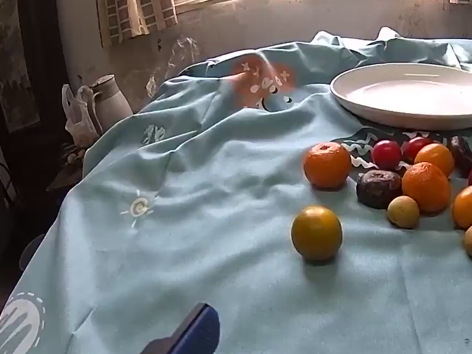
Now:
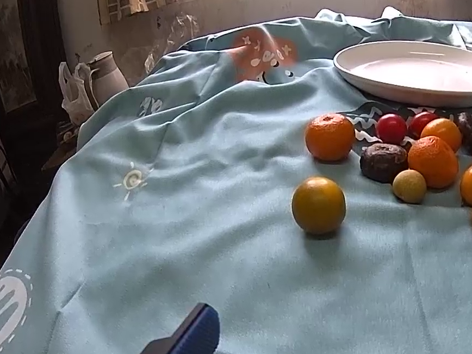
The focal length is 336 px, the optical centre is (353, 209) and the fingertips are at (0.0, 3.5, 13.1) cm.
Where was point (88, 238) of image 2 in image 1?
[97, 265]
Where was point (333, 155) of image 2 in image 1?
[330, 182]
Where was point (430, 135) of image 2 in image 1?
[423, 161]
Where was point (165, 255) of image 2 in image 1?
[173, 281]
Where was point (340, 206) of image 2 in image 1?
[337, 233]
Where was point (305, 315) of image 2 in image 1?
[305, 337]
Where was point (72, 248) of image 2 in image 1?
[83, 274]
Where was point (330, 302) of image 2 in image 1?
[328, 324]
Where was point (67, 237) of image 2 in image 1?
[77, 263]
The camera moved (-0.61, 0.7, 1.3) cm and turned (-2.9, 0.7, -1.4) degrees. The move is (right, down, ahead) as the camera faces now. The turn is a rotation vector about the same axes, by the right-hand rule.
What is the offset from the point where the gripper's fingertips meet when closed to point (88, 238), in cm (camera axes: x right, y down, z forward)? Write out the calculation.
Same point in image 1: (97, 265)
Lens distortion: too large to triangulate
Depth by eye: about 22.2 cm
Right of the camera: about -23.0 cm
Down from the camera: about 2.6 cm
From the fingertips = (right, down, depth) - fingertips = (-23.0, 2.6, 22.2) - (0.0, 3.5, 13.1) = (-23.0, -0.9, 9.1) cm
If I closed now, would that point be between the fingertips? no
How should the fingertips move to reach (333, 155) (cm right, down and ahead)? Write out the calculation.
Same point in image 1: (330, 182)
Lens distortion: small
With the camera's turn undone = (330, 182) rotated by (2.9, -0.7, 1.4) degrees = (327, 164)
Disparity in y = 164 - 155 = 9 px, too small to triangulate
Depth by eye: about 29.7 cm
Right of the camera = (x - centre x) * depth / focal length = (333 - 353) * 29.7 / 336 = -1.8 cm
Down from the camera = (y - centre y) * depth / focal length = (155 - 209) * 29.7 / 336 = -4.8 cm
From the fingertips = (right, down, depth) - fingertips = (-1.8, -4.8, 29.7) - (0.0, 3.5, 13.1) = (-1.8, -8.3, 16.6) cm
If I closed now, would that point be between the fingertips? no
